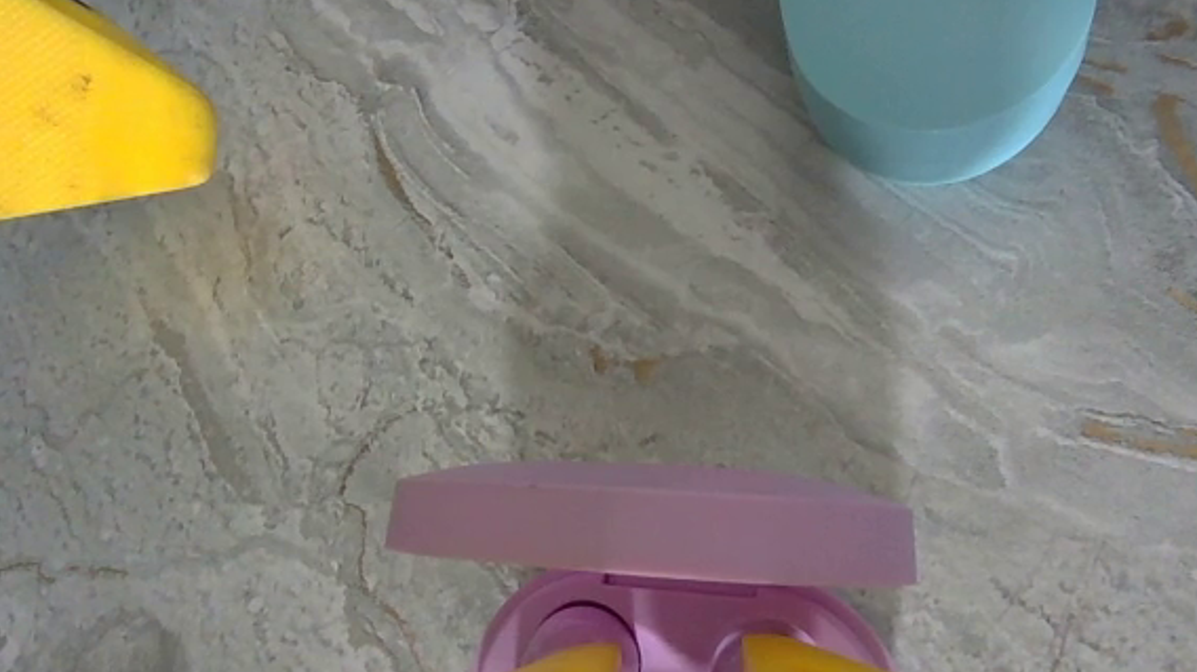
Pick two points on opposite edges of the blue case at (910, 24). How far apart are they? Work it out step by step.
Real size ≈ 3.8 cm
Opposite edges: (785, 24), (1090, 24)
Size in pixels = 1090 − 785 = 305 px
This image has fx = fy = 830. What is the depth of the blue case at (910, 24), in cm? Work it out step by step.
Distance = focal length × real size ÷ size in pixels = 830 × 3.8 ÷ 305 = 10.3 cm
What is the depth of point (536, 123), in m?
0.148
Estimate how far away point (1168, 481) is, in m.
0.110
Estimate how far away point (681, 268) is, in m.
0.135
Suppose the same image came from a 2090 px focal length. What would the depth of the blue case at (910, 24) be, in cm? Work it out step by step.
Distance = focal length × real size ÷ size in pixels = 2090 × 3.8 ÷ 305 = 26.0 cm
